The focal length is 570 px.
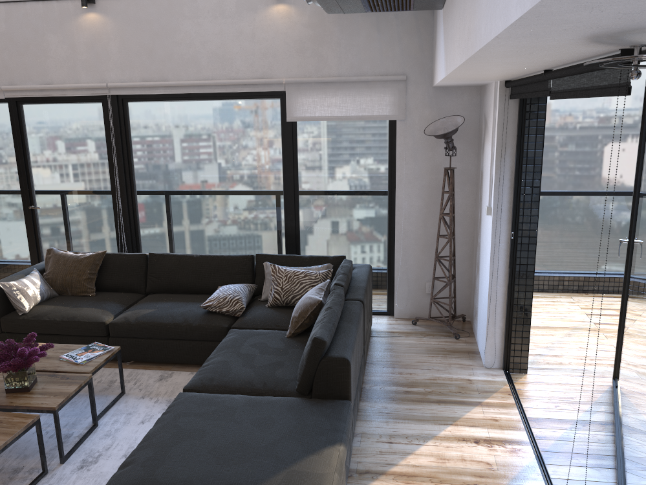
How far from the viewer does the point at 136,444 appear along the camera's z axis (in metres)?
3.34

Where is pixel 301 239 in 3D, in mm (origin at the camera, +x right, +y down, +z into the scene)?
(-206, -30, 5359)

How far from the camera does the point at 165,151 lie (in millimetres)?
5351

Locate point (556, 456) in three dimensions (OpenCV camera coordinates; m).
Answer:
(1.32, 1.21, 3.22)

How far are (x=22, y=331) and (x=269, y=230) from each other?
2210mm

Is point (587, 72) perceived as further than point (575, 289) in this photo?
No

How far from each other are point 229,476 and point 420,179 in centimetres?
324

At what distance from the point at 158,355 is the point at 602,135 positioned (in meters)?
39.4

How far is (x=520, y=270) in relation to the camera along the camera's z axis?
406 centimetres

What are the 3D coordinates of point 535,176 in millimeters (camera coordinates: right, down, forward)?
(1446, -448, 3905)

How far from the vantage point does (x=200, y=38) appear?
4.99m

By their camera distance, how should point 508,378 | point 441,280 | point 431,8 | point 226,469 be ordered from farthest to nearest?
point 441,280, point 508,378, point 431,8, point 226,469

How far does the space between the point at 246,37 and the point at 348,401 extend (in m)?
3.28

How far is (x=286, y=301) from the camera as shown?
4.46 metres

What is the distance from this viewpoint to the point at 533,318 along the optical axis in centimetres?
534

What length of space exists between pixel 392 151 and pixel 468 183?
2.34 ft

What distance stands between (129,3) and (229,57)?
0.98m

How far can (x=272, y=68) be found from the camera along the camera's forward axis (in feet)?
16.3

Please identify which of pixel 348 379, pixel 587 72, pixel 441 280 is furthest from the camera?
pixel 441 280

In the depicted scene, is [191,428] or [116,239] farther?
[116,239]

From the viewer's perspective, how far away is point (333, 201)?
5231 millimetres

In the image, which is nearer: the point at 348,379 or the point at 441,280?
the point at 348,379

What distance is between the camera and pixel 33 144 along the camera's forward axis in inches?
217
